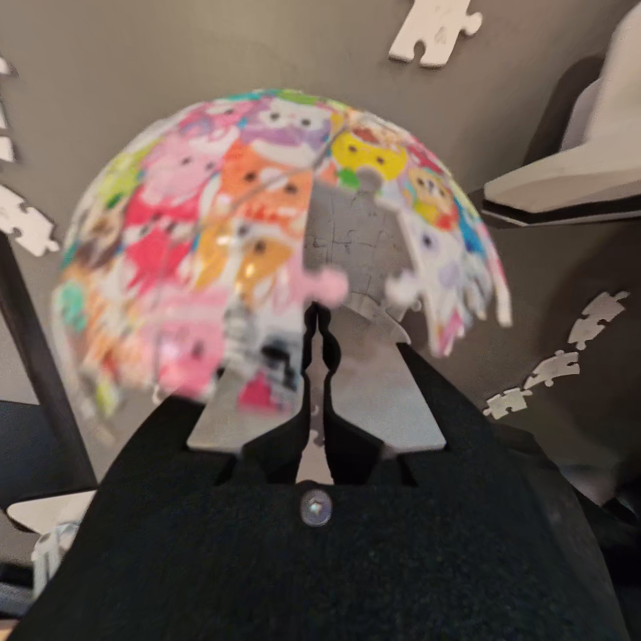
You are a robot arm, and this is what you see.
From where the picture was taken, the puzzle ball located at x=215, y=215 is about 0.043 m away.
Point x=326, y=421 has a depth from the camera of 0.074 m.
The depth of point x=347, y=46 is 0.115 m.
Along the camera's viewing axis, point x=15, y=278 is 0.168 m out.
Out of point x=508, y=331 and point x=48, y=570, the one further from the camera is point x=48, y=570.
The puzzle ball located at x=215, y=215 and point x=508, y=331 sit about 0.215 m from each other.
Between point x=552, y=285 and point x=614, y=545, the object deeper in the scene is point x=614, y=545.
In the real scene, point x=326, y=421 and point x=48, y=570 are separated by 0.400 m, point to point.
